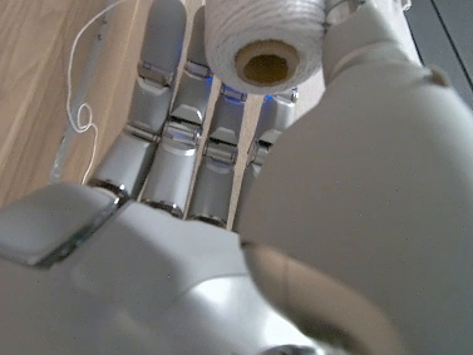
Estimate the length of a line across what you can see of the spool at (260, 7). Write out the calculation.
Actual size ≈ 4.3 cm
Opposite edges: (205, 7), (325, 7)
Size in pixels = 325 − 205 = 120 px
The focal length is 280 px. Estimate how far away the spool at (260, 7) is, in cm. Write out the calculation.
Distance = focal length × actual size ÷ size in pixels = 280 × 4.3 ÷ 120 = 10.0 cm
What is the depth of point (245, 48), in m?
0.099
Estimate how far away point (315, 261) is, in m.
0.051
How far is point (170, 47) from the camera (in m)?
0.107
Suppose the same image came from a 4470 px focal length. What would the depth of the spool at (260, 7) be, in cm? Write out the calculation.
Distance = focal length × actual size ÷ size in pixels = 4470 × 4.3 ÷ 120 = 160.2 cm
